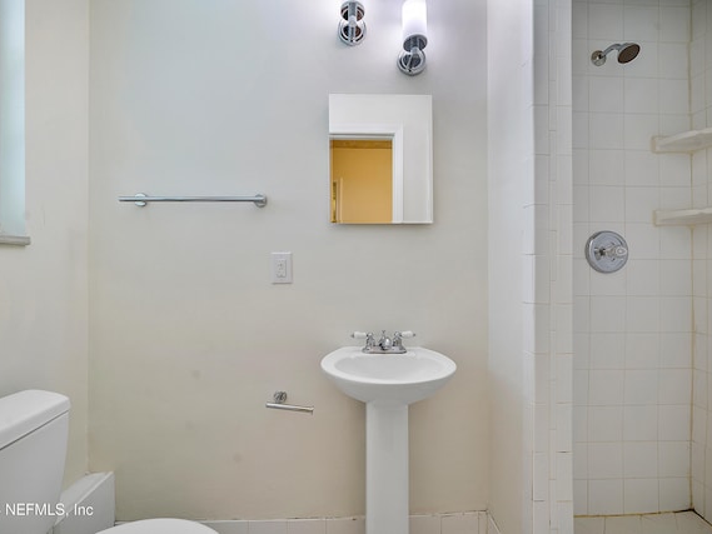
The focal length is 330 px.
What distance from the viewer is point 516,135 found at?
42.5 inches

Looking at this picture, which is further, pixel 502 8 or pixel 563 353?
pixel 502 8

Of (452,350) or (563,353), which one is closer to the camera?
(563,353)

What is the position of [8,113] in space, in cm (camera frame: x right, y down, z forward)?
(-115, -51, 107)

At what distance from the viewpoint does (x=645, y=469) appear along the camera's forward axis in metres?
1.33

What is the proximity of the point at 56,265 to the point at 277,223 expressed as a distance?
0.80 meters

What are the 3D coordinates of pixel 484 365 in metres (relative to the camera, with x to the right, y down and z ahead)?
(0.52, 0.40, 1.32)

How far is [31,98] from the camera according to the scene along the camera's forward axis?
110 centimetres

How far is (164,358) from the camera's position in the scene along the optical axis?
1.30m

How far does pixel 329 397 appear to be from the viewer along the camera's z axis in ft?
4.30

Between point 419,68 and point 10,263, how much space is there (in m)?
1.57

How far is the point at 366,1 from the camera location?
51.3 inches

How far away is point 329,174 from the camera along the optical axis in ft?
4.27

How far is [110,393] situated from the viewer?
1.30 m

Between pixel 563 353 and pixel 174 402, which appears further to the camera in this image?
pixel 174 402

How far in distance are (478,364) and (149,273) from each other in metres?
1.37

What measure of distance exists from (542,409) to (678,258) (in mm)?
954

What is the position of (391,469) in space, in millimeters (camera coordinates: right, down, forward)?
(119, 694, 1115)

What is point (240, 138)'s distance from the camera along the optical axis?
1.31m

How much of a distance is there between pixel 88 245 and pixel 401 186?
50.0 inches

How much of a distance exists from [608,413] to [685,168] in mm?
1043
